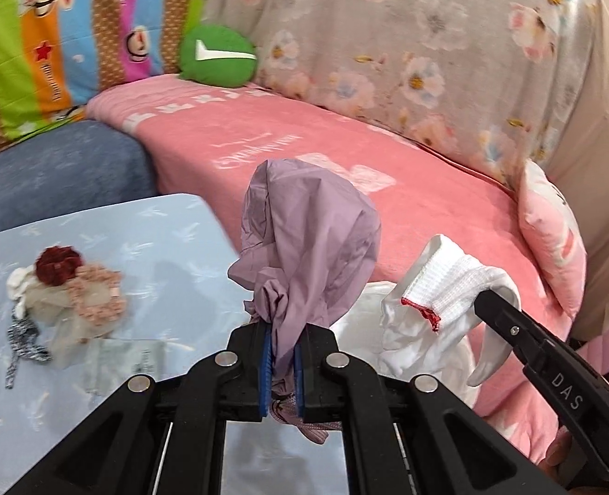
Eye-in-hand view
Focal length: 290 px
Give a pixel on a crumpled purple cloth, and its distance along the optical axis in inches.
column 309, row 248, 4.2 inches
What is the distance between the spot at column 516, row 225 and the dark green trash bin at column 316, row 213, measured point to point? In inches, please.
dark green trash bin not found
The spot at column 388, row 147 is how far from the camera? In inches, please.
32.8 inches
